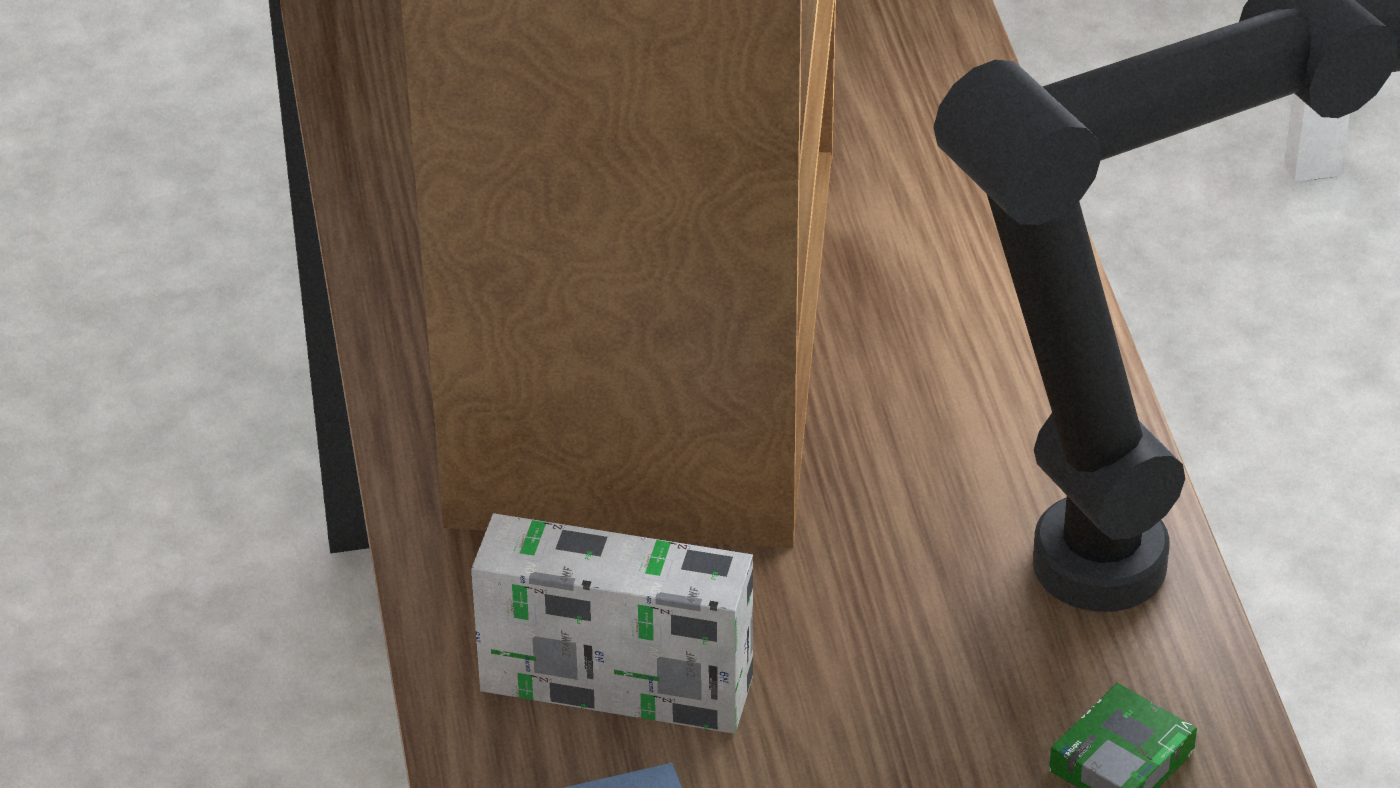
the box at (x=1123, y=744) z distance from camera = 2.6 metres
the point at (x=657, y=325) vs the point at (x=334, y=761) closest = The point at (x=657, y=325)
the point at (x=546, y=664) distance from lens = 2.6 metres
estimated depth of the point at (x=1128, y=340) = 3.0 metres
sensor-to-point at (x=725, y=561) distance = 2.6 metres
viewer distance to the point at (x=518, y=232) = 2.6 metres
